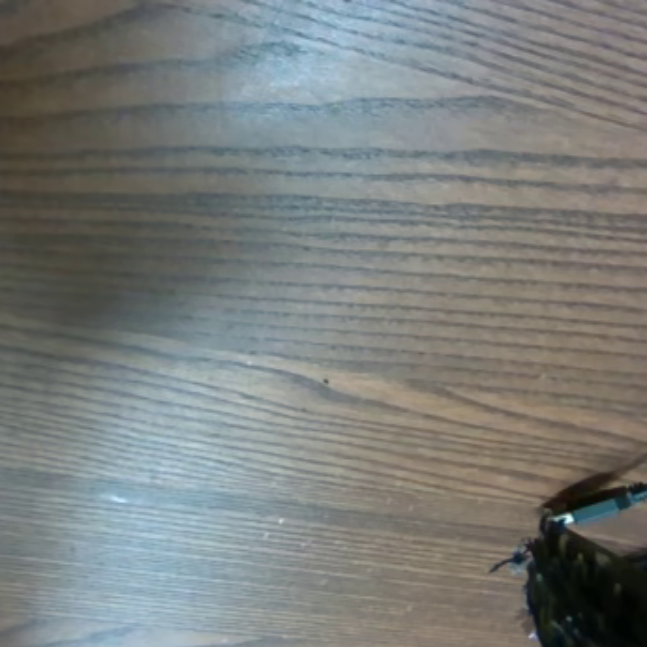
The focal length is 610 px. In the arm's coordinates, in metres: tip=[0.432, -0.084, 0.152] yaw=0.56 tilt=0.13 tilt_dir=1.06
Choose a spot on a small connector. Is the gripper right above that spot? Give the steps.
Small connector: pixel (606, 503)
Spot straight below the gripper: (191, 272)
Error right in the picture ≈ 0.208 m
Error up in the picture ≈ -0.126 m
Picture right, in the arm's axes = (cos(yaw), sin(yaw)) = (cos(0.56), sin(0.56)) = (0.847, 0.531)
Picture up, in the arm's axes = (-sin(yaw), cos(yaw)) = (-0.531, 0.847)
Move = error right × picture right + error up × picture up = 0.208 × (0.847, 0.531) + (-0.126) × (-0.531, 0.847) = (0.243, 0.004) m
Goal = tip + move = (0.432, -0.084) + (0.243, 0.004) = (0.675, -0.080) m
Distance to move = √(0.243² + 0.004²) = 0.243 m
Lined up (within 0.02 m)? 0.243 ≥ 0.02, so no
